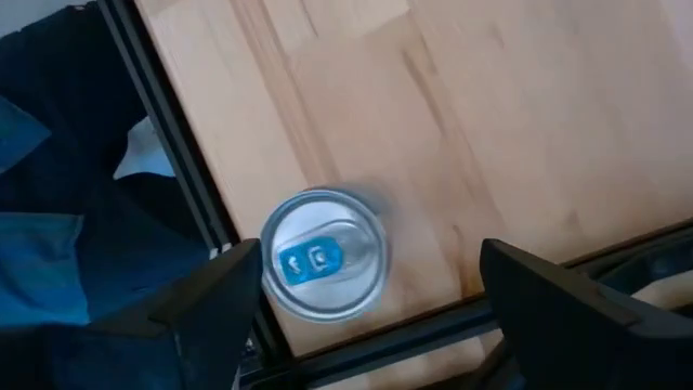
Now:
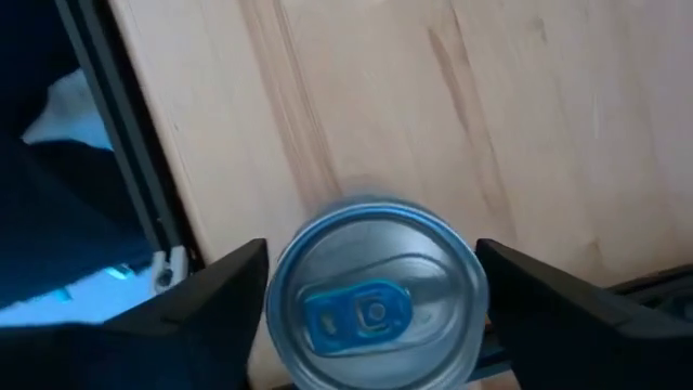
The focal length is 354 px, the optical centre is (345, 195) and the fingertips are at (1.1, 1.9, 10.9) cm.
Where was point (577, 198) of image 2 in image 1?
[550, 176]
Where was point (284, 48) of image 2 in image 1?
[289, 84]
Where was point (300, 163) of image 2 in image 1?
[309, 168]
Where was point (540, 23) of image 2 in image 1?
[497, 31]
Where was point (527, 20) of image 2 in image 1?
[486, 29]
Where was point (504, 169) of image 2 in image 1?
[480, 158]
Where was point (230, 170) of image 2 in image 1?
[258, 178]
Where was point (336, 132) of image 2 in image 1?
[335, 142]
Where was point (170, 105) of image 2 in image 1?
[211, 135]
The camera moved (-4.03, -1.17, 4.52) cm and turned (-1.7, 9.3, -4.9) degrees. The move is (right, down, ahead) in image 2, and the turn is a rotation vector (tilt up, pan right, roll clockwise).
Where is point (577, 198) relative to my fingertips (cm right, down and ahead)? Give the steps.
Match in image 1: (550, 176)
Lens distortion: small
Corrected for the turn = (550, 176) rotated by (1.7, -9.3, 4.9) degrees = (481, 181)
Parallax in x = 481 - 577 = -96 px
Pixels from centre = 481 - 345 = 136 px
Depth = (focal length * move right - pixels from centre * move ahead) / parallax = (354 * (-4.03) - 136 * 4.52) / (-96) = (-1426.62 - 614.72) / (-96) = -2041.34 / (-96) = 21.3 cm
Right of the camera ≈ 14.2 cm
Down from the camera ≈ 0.2 cm
Offset = (right, down, depth) - fingertips = (14.2, 0.2, 21.3) - (1.1, 1.9, 10.9) = (13.1, -1.7, 10.4) cm
Between the fingers? no
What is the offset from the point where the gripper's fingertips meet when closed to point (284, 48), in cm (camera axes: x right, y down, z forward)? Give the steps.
Match in image 1: (289, 84)
Lens distortion: small
Corrected for the turn = (289, 84) rotated by (1.7, -9.3, 4.9) degrees = (238, 61)
Parallax in x = 238 - 284 = -46 px
Pixels from centre = 238 - 345 = -107 px
Depth = (focal length * move right - pixels from centre * move ahead) / parallax = (354 * (-4.03) - (-107) * 4.52) / (-46) = (-1426.62 - (-483.64)) / (-46) = -942.98 / (-46) = 20.5 cm
Right of the camera = (x - centre x) * depth / focal length = (284 - 345) * 20.5 / 354 = -3.5 cm
Down from the camera = (y - centre y) * depth / focal length = (48 - 195) * 20.5 / 354 = -8.5 cm
Offset = (right, down, depth) - fingertips = (-3.5, -8.5, 20.5) - (1.1, 1.9, 10.9) = (-4.6, -10.4, 9.6) cm
Between the fingers? no
